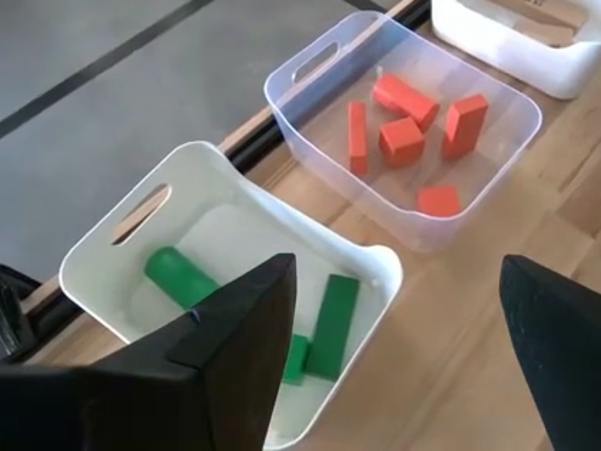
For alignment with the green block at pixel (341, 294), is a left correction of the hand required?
yes

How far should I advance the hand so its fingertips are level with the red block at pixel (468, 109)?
0.290 m

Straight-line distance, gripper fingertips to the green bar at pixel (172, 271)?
0.293 m

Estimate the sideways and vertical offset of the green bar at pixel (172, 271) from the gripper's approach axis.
0.159 m left and 0.118 m down

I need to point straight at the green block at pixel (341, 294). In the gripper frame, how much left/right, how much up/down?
0.029 m left and 0.134 m down

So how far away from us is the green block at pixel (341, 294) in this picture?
0.352 m

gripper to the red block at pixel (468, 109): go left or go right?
right

